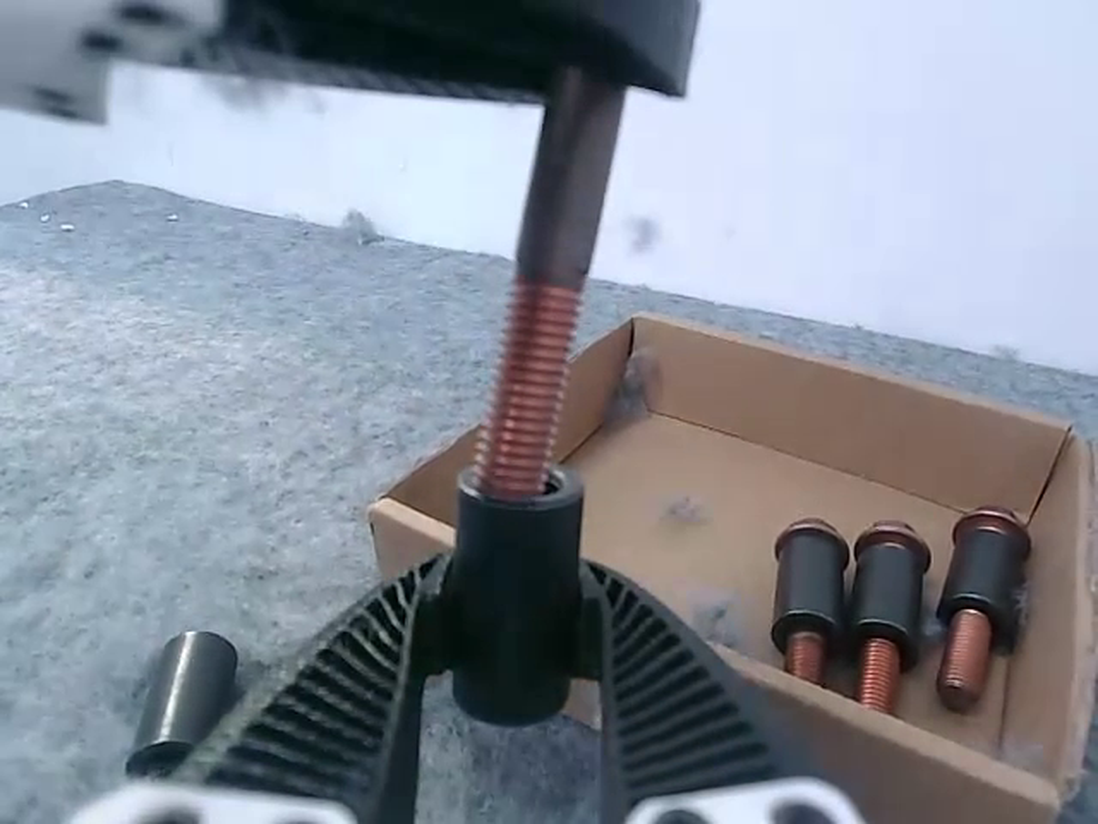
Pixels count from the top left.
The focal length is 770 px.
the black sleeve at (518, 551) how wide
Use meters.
About 0.020 meters, judging by the image.
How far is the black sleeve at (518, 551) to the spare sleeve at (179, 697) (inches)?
4.7 inches
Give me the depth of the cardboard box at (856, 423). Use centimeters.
Roughly 26.7 centimeters from the viewpoint.
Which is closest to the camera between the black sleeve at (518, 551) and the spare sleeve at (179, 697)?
Looks like the black sleeve.
